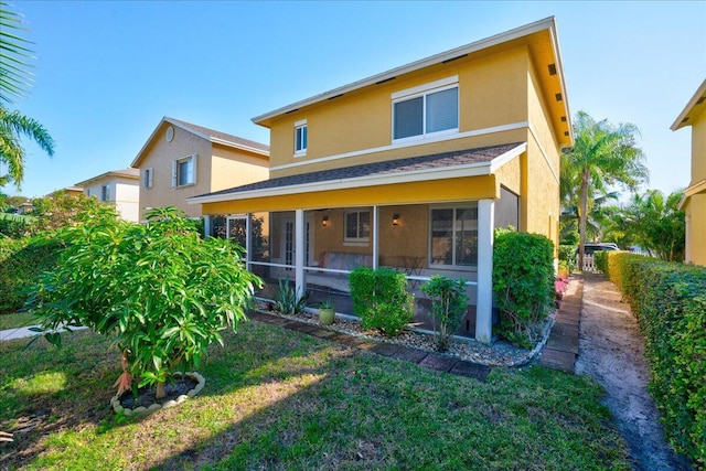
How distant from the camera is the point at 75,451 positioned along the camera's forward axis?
10.8 ft

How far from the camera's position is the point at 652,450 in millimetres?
3375

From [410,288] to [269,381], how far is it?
5.78m

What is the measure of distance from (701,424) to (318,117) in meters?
11.9

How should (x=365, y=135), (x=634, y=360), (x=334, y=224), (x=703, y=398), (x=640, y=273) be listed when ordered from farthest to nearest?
(x=334, y=224), (x=365, y=135), (x=640, y=273), (x=634, y=360), (x=703, y=398)

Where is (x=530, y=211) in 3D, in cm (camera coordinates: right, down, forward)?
(488, -67, 884)

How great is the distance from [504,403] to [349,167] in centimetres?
829

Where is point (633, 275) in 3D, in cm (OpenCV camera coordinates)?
(764, 108, 873)

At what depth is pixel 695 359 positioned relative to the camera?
9.39 feet

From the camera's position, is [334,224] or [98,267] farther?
[334,224]

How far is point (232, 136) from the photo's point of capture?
1919 cm

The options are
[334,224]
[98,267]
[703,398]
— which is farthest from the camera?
[334,224]

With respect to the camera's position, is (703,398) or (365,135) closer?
(703,398)

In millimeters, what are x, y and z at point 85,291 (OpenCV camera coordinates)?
(-3011, 633, 3607)

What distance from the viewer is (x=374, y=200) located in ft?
25.5

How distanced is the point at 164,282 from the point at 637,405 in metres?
6.12

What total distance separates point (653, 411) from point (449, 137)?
22.9ft

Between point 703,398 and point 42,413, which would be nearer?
point 703,398

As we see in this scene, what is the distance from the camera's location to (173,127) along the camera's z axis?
59.9 ft

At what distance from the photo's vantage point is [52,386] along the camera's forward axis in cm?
467

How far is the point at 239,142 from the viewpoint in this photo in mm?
17422

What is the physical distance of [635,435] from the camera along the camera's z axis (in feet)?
11.9

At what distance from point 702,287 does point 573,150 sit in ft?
68.9
